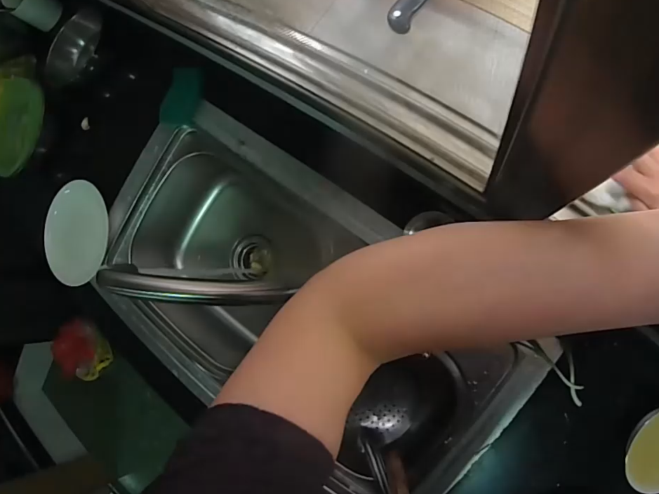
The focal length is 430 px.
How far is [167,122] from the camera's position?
0.79m

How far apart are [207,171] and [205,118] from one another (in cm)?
13.8

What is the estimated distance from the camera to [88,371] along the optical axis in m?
1.45

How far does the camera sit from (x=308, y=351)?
0.23 metres

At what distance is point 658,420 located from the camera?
44.9 cm

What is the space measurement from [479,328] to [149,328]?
0.73m

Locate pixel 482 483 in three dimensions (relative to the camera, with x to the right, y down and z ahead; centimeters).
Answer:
(23.2, 37.4, 57.1)

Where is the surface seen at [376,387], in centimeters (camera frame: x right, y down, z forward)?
(7.8, 23.7, 69.9)

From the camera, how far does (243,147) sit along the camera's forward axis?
2.411 ft

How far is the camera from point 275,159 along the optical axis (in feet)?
2.36

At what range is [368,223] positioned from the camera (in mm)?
668

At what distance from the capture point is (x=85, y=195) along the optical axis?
803 mm

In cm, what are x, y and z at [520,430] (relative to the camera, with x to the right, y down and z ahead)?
(28.4, 28.4, 56.7)

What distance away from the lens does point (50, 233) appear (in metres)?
0.84

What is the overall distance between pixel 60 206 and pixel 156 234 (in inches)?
9.51
